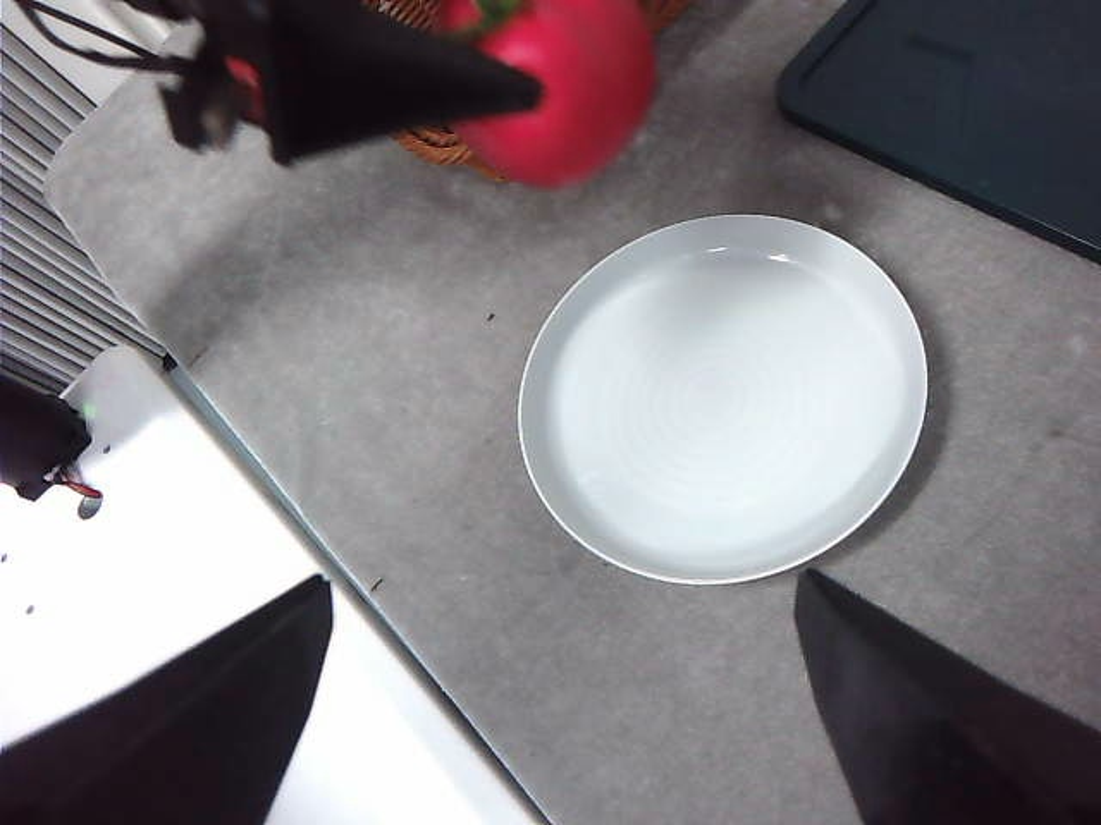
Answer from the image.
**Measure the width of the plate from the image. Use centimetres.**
around 18.5 cm

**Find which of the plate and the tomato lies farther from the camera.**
the plate

